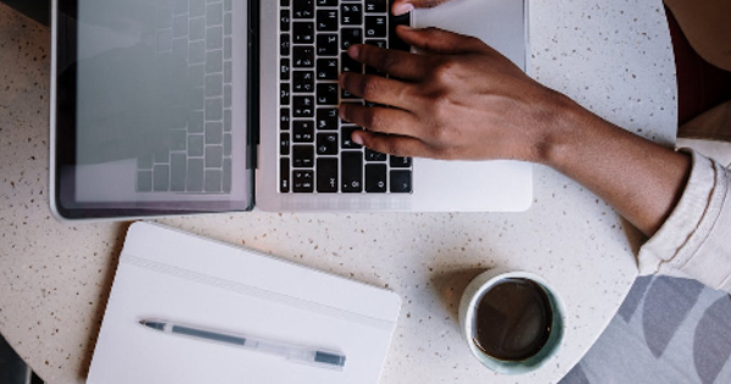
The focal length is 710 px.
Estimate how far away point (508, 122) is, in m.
0.510
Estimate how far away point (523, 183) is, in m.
0.524
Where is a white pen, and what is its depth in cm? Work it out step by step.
Position in the image: (252, 344)
Opposite edges: (140, 322), (342, 363)
Span in the image = sqrt((342 - 140)^2 + (363 - 322)^2) = 206 px
Actual span: about 15.6 cm
Distance from the camera = focal length * actual span / span in the image = 710 * 15.6 / 206 = 53.8 cm
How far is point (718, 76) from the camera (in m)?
0.641
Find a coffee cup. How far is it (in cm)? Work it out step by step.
Position in the image: (512, 321)
Opposite edges: (468, 285), (553, 355)
Span in the image = sqrt((553 - 468)^2 + (355 - 285)^2) = 110 px
Actual span: about 7.9 cm
Distance from the camera = focal length * actual span / span in the image = 710 * 7.9 / 110 = 51.0 cm
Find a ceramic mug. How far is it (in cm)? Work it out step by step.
Position in the image: (470, 320)
Opposite edges: (466, 289), (554, 354)
Span in the image = sqrt((554 - 466)^2 + (354 - 289)^2) = 109 px
Actual span: about 7.8 cm
Distance from the camera = focal length * actual span / span in the image = 710 * 7.8 / 109 = 50.8 cm
